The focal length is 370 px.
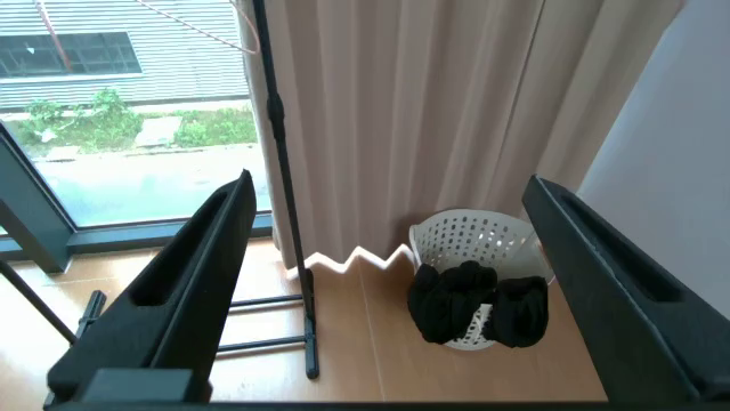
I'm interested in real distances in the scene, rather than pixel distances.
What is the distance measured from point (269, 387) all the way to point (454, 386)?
1.733 ft

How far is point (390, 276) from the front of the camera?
1290 millimetres

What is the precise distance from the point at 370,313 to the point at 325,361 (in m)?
0.204

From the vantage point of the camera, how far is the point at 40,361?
42.21 inches

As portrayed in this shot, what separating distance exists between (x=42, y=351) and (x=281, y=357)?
2.372 feet

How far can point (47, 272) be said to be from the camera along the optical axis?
1.316 m

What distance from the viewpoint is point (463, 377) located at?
3.515 ft

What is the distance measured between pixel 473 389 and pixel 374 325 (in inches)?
13.36

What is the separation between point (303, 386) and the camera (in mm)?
1040

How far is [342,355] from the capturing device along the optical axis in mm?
1103

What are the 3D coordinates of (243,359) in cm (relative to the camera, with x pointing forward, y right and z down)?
(109.2, -35.6, 45.7)

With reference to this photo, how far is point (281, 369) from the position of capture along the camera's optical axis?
3.526 feet

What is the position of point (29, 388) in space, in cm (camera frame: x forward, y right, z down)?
(101.3, -93.1, 51.0)

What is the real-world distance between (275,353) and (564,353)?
0.885 m

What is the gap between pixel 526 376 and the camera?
3.539ft

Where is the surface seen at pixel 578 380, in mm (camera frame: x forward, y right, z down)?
(1068, 634, 514)

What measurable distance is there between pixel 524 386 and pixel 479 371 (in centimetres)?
12.9

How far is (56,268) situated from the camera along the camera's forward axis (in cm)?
131.6
